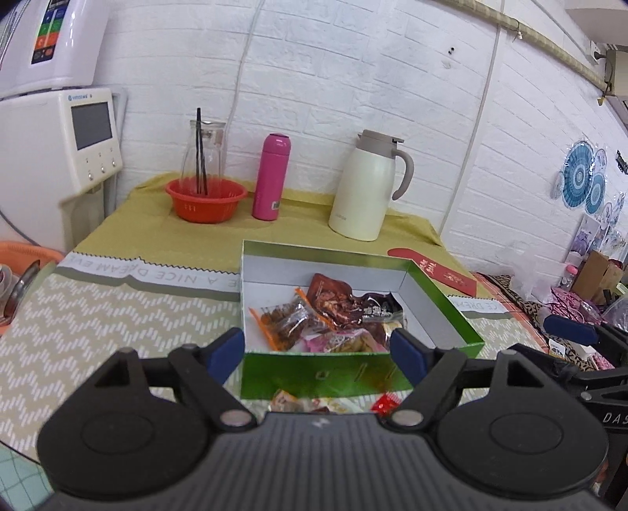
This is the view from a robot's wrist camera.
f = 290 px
Query: How far back from the lens is the glossy green cardboard box wall near (314, 374)?
Options: 0.248 m | 0.083 m | 0.144 m
Result: 0.248 m
Query: is pixel (232, 286) more distant from the lens than pixel (150, 223)
Options: Yes | No
Result: No
Query: Find the depth of pixel (289, 361).
Options: 0.231 m | 0.122 m
Result: 0.231 m
Query: What's the camera's distance to pixel (520, 118)?
Options: 0.440 m | 1.913 m | 0.718 m | 1.172 m
Result: 0.718 m
Query: From this vantage point, how far off is pixel (567, 196)?
Options: 0.104 m | 0.905 m | 0.214 m | 0.440 m
Result: 0.905 m
Query: Depth estimate for pixel (335, 68), please.
Options: 1.169 m | 0.596 m | 2.293 m
Result: 0.596 m
